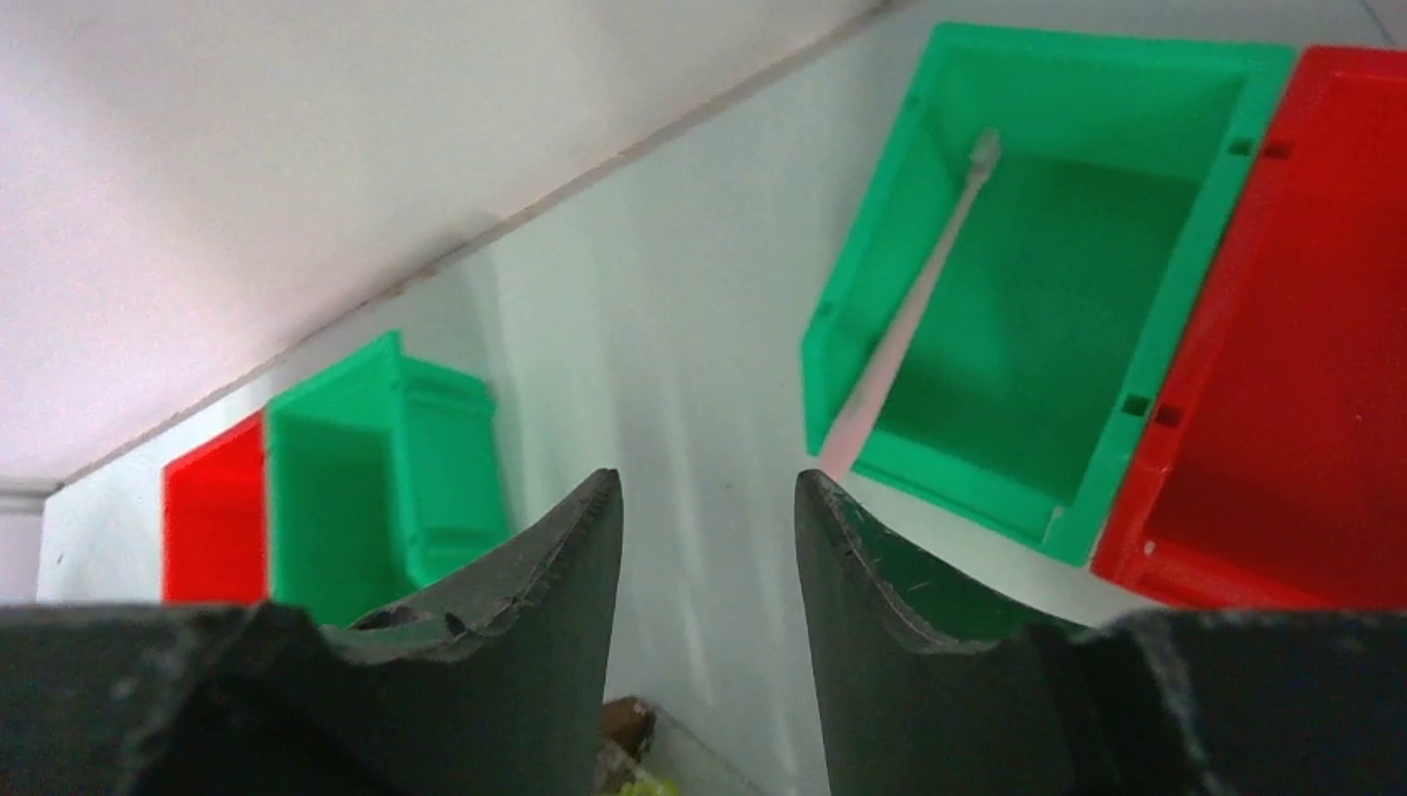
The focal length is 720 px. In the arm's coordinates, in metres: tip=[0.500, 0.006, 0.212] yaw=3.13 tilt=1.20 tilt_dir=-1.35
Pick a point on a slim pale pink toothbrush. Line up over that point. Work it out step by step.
Slim pale pink toothbrush: at (856, 418)
Where the gripper would land: (934, 535)
Offset right in the picture ≈ -0.017 m
Offset up in the picture ≈ 0.045 m
Picture right, in the arm's axes = (cos(yaw), sin(yaw)) = (cos(3.13), sin(3.13)) = (-1.000, 0.012)
Picture up, in the arm's axes = (-sin(yaw), cos(yaw)) = (-0.012, -1.000)
Move = offset right × picture right + offset up × picture up = -0.017 × (-1.000, 0.012) + 0.045 × (-0.012, -1.000) = (0.016, -0.045) m
New position = tip + move = (0.500, 0.006) + (0.016, -0.045) = (0.516, -0.039) m
Distance to move = √(0.016² + (-0.045)²) = 0.048 m
Already lined up (within 0.02 m)? 0.048 ≥ 0.02, so no
